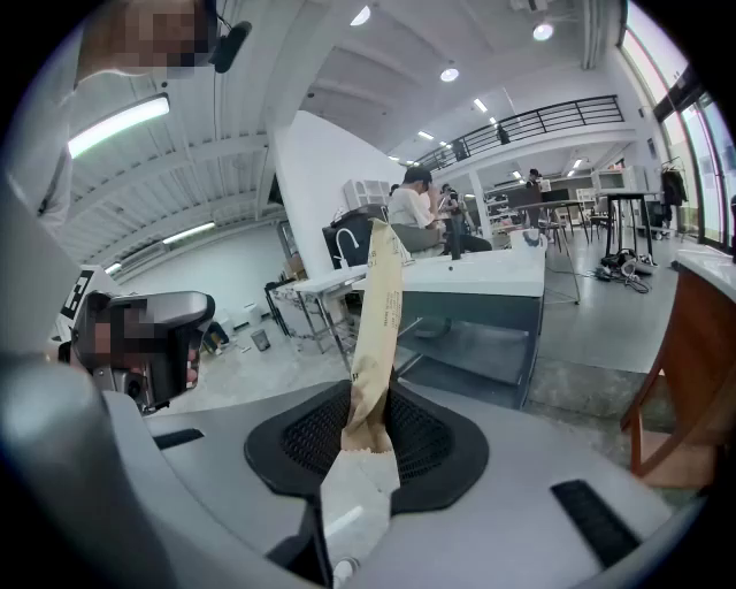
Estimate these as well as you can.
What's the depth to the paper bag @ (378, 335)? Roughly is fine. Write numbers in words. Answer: ten centimetres
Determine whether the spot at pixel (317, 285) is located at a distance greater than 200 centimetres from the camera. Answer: no
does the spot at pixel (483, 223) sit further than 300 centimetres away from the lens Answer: yes
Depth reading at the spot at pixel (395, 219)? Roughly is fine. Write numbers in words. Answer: one hundred twenty-one centimetres
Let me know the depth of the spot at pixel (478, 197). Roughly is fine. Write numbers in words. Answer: four hundred forty-seven centimetres
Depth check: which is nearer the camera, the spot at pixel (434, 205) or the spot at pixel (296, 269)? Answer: the spot at pixel (434, 205)
